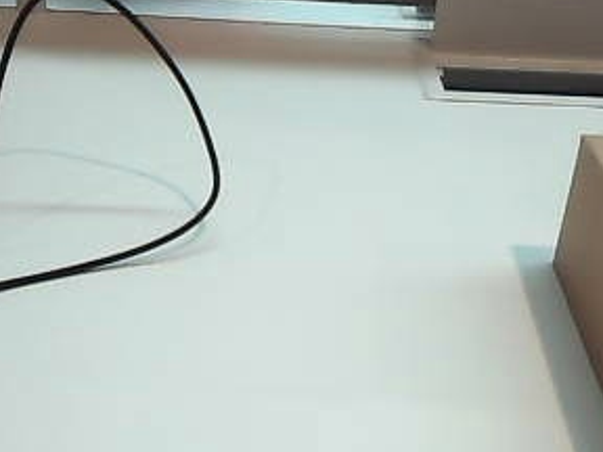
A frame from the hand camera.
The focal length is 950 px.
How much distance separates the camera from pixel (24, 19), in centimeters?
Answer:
about 77.1 centimeters
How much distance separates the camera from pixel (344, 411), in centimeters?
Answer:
about 35.5 centimeters
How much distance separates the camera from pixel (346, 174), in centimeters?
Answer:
about 54.6 centimeters
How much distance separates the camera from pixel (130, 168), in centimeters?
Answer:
about 53.6 centimeters
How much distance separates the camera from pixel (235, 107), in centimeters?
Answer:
about 62.8 centimeters
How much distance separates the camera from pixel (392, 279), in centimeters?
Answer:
about 44.4 centimeters
